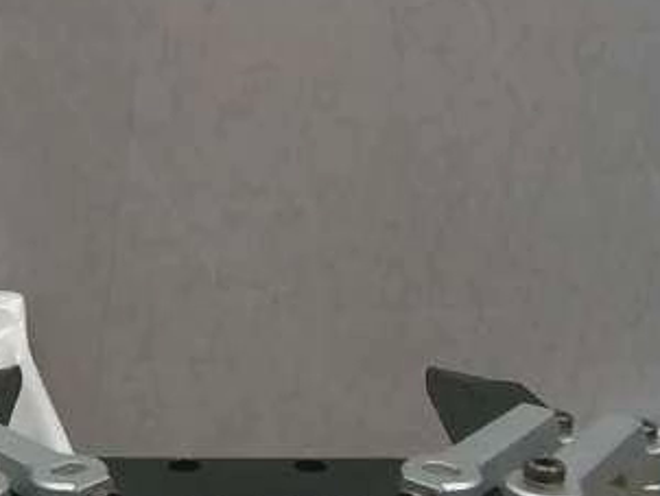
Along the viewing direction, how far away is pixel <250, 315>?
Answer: about 0.817 m
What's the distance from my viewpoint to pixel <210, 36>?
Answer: about 0.728 m
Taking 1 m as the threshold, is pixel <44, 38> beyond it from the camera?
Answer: no
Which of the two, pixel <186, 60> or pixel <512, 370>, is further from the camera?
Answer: pixel <512, 370>
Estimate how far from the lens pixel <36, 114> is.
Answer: about 0.670 m
